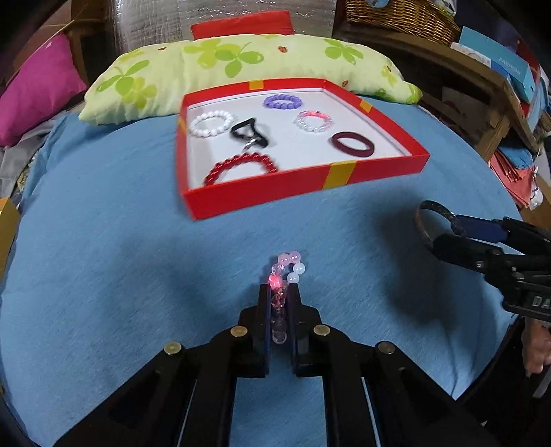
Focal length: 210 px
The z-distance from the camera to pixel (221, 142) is 21.8 centimeters.
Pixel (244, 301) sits 12.6 centimeters from the camera.
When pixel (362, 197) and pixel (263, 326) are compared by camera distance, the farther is pixel (362, 197).
